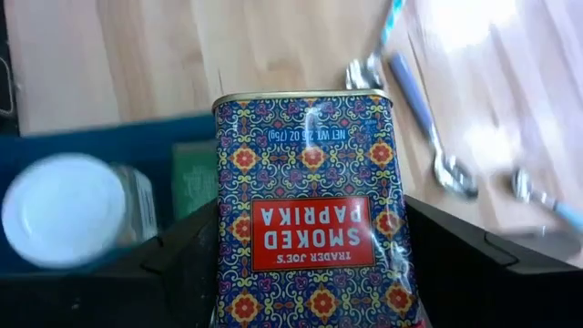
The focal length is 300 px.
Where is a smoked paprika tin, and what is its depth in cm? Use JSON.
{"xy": [316, 268], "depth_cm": 8.2}
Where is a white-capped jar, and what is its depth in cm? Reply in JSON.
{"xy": [79, 212], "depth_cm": 13.0}
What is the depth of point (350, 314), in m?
0.08
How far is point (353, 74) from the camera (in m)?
0.29
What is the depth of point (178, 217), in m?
0.19
